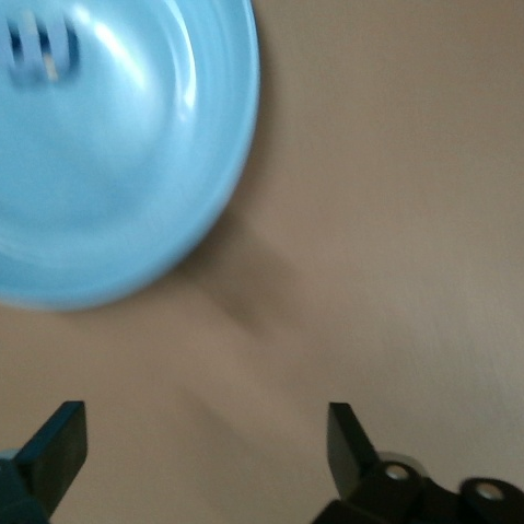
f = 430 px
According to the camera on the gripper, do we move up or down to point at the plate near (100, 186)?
up

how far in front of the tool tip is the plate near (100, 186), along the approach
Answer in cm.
4.8

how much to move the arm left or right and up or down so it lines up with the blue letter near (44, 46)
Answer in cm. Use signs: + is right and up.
-7.7, 16.1

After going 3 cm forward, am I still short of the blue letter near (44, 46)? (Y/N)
Y

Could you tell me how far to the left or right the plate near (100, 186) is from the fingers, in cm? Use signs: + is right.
-5.4

